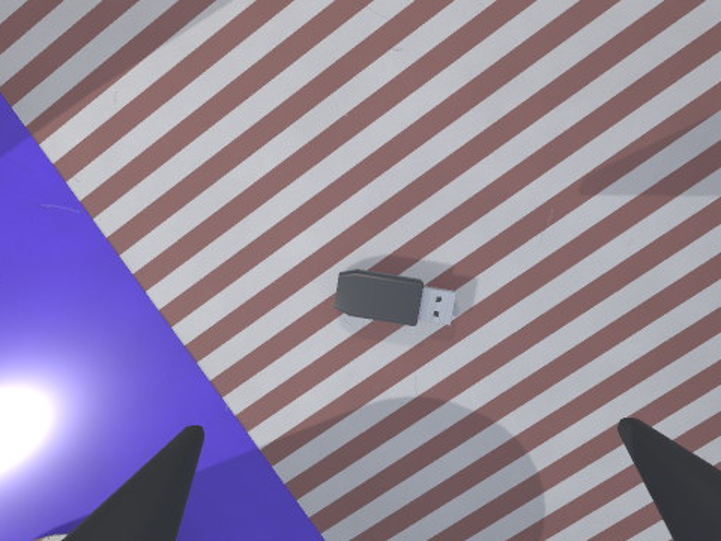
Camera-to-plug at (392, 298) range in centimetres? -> 16.3 cm
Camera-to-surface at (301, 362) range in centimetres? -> 17.6 cm
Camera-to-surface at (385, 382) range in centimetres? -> 17.6 cm
